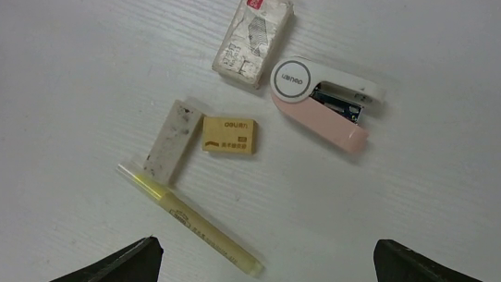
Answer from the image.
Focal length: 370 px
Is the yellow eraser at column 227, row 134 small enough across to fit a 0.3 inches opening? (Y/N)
N
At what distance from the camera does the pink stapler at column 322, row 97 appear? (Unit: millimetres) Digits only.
209
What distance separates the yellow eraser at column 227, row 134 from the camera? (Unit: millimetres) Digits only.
227
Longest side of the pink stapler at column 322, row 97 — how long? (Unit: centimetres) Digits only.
5.4
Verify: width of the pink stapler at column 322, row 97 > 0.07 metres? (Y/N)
N
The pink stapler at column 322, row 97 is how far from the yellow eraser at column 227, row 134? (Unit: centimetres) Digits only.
6.2
